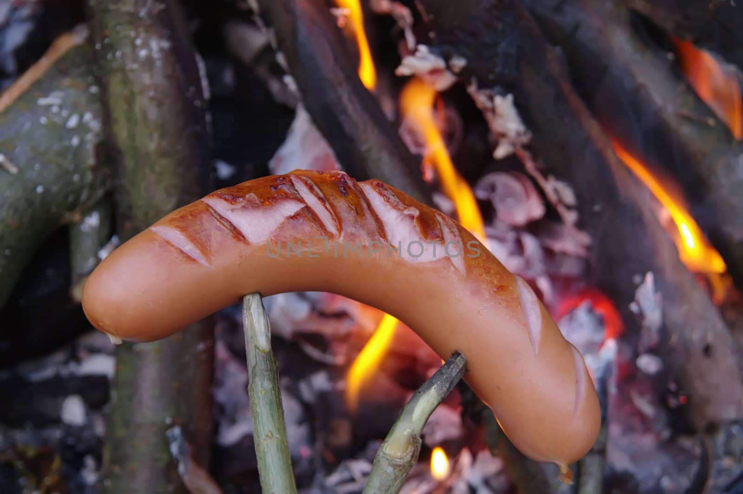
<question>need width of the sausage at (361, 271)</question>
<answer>0.028 meters</answer>
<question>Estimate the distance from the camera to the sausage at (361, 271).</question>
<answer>0.162 meters</answer>
